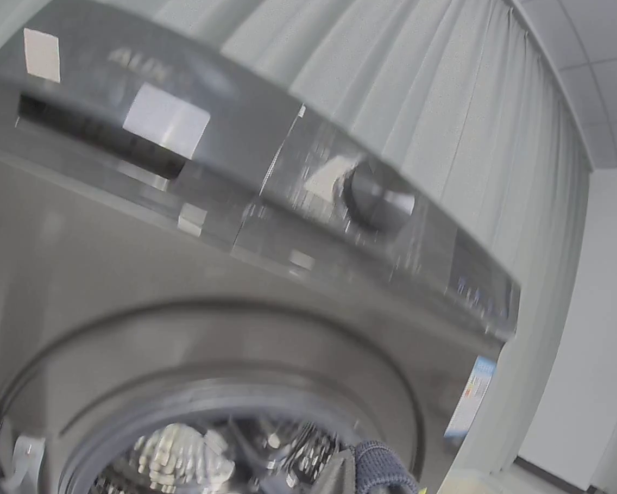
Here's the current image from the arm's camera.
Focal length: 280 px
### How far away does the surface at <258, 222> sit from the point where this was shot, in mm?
The depth is 183 mm.

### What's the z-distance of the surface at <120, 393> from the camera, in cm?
The depth is 15.8 cm.

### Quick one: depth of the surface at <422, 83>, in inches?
About 35.2 in from the camera.

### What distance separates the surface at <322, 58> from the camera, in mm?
I'd estimate 756 mm.

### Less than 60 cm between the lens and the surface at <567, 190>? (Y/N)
N.

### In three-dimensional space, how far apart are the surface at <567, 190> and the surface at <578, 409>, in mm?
About 1683 mm, straight-line.

